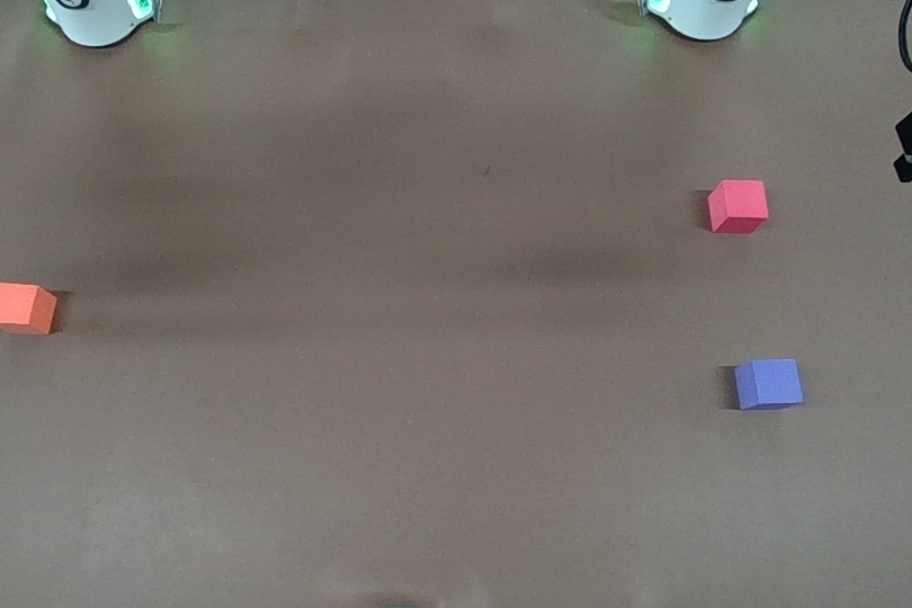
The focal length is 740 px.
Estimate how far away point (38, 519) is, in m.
1.017
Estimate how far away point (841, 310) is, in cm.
110.5
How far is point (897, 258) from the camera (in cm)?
113.4
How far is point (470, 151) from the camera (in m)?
1.204
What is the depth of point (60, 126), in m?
1.238
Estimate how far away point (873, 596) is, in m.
0.963
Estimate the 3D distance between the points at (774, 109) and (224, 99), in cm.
91.4
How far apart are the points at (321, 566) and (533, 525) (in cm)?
28.9
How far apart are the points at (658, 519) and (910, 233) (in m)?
0.611
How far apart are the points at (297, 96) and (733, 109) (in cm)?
72.3
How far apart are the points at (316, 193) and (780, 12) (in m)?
0.863
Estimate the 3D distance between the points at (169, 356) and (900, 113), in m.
1.234
